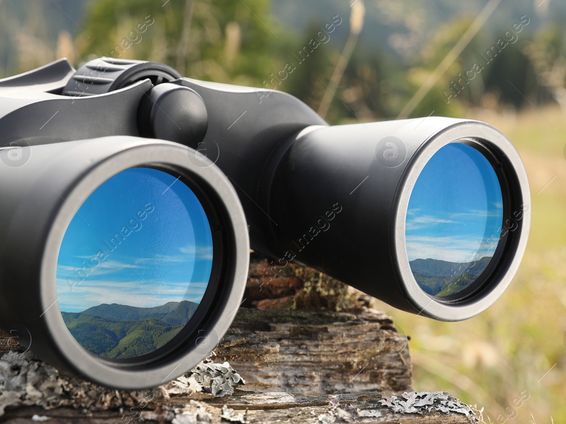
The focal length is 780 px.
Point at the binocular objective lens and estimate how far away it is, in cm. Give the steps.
Location: (134, 264)
Edges: (104, 357), (165, 172)
Span in the image = sqrt((165 - 104)**2 + (357 - 172)**2) = 195 px
Physical span ~ 4.9 cm
Depth = focal length * physical span / span in the image = 780 * 4.9 / 195 = 19.6 cm
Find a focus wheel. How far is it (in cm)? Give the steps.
Location: (116, 76)
Edges: (68, 82), (176, 70)
Span in the image = sqrt((176 - 68)**2 + (82 - 70)**2) = 109 px
Physical span ~ 3.4 cm
Depth = focal length * physical span / span in the image = 780 * 3.4 / 109 = 24.3 cm
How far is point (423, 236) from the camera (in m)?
0.230
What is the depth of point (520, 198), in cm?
24.0
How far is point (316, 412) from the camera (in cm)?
21.1
